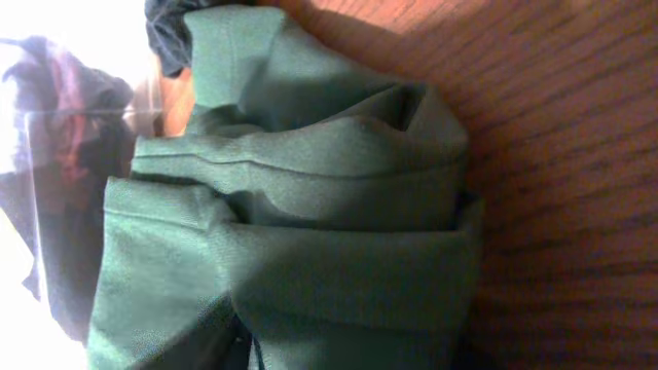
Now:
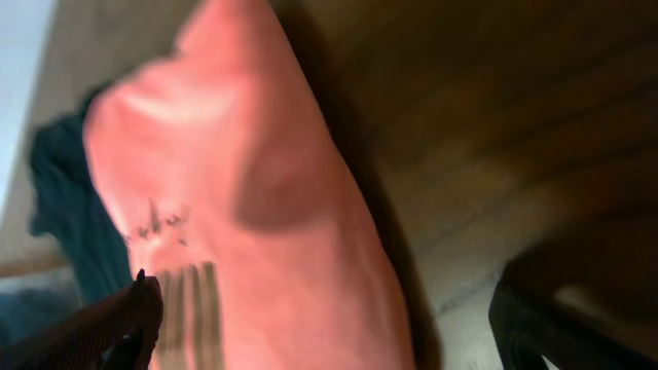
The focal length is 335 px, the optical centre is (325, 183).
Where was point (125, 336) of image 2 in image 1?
on the gripper
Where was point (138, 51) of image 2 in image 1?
out of view
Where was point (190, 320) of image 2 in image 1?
out of view
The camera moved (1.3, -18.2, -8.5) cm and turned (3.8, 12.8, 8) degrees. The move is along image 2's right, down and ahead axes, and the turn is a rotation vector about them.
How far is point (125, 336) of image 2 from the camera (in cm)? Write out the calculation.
In image 1: it moves with the camera, so can't triangulate
Depth by eye: about 8.0 cm
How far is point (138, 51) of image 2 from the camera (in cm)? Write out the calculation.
In image 1: out of view, so can't triangulate
Depth by eye: about 21.0 cm
